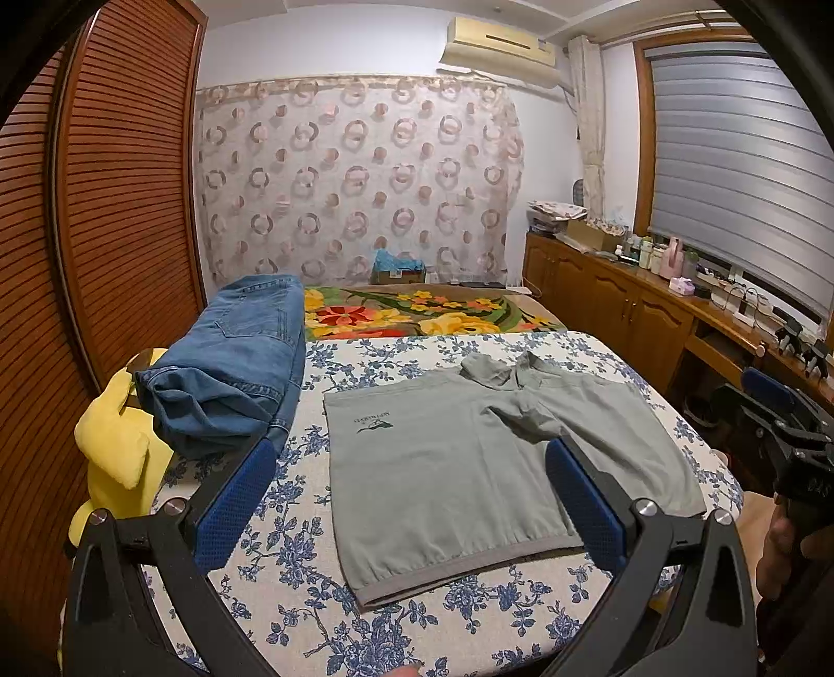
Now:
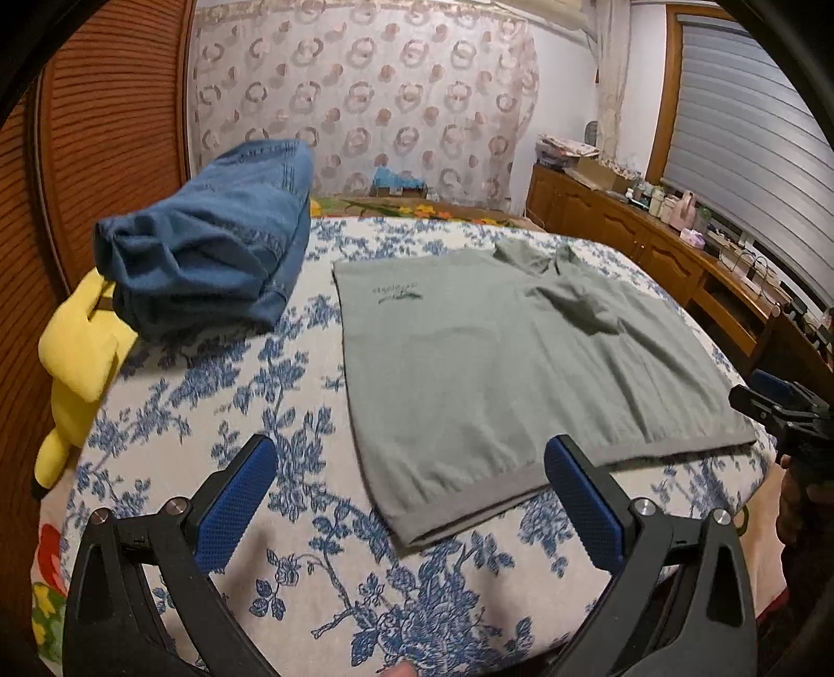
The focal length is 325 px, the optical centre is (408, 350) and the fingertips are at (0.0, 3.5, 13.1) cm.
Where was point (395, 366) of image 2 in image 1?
[366, 486]
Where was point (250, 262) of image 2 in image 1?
[257, 411]
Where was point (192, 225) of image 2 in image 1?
[212, 383]
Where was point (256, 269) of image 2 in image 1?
[262, 415]
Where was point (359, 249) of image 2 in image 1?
[346, 377]
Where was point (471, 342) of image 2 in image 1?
[427, 463]
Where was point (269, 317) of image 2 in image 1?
[275, 447]
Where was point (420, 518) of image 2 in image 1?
[372, 590]
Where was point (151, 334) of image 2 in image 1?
[187, 455]
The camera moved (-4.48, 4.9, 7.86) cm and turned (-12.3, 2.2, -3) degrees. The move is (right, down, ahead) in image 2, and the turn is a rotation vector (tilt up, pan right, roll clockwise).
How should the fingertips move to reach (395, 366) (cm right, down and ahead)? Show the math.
Match in image 1: (366, 486)
Lens distortion: too large to triangulate
Depth ≈ 20.7 cm
Right of the camera = (x - centre x) · depth / focal length = (395 - 408) · 20.7 / 325 = -0.8 cm
Down from the camera = (y - centre y) · depth / focal length = (366 - 350) · 20.7 / 325 = 1.0 cm
From the fingertips = (right, down, depth) - fingertips = (-0.8, 1.0, 20.7) - (0.0, 3.5, 13.1) = (-0.8, -2.5, 7.6) cm
If I closed now, would that point be between the fingertips? no
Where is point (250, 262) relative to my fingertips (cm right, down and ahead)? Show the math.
Match in image 1: (257, 411)
Lens distortion: too large to triangulate
Depth ≈ 19.1 cm
Right of the camera ≈ -10.5 cm
Down from the camera ≈ -5.8 cm
From the fingertips = (right, down, depth) - fingertips = (-10.5, -5.8, 19.1) - (0.0, 3.5, 13.1) = (-10.5, -9.3, 6.0) cm
If I closed now, would that point be between the fingertips? no
